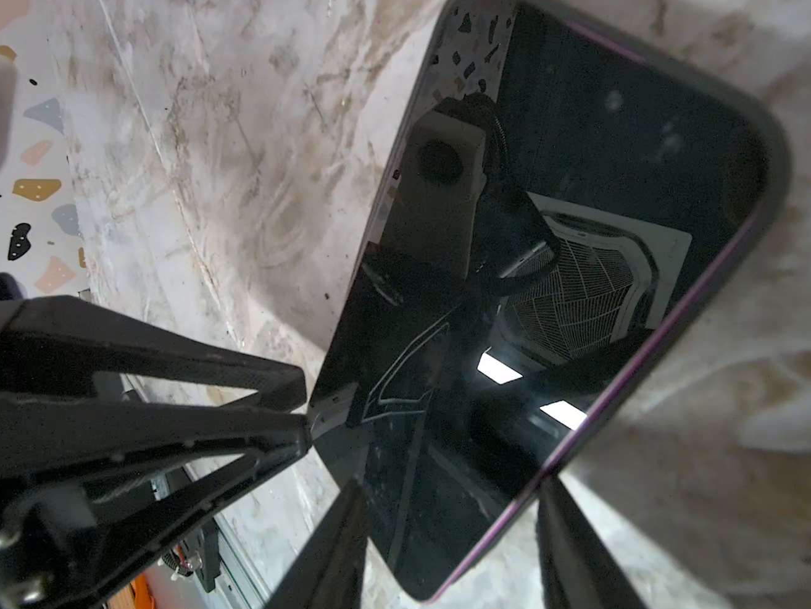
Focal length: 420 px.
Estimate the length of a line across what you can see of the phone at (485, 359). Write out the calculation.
Physical size: about 14.3 cm
Edge pixels: (385, 559), (644, 43)
Size in pixels = sqrt((644 - 385)^2 + (559 - 43)^2) = 577 px
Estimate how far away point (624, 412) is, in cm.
9.1
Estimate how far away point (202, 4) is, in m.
0.185
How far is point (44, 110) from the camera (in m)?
0.464
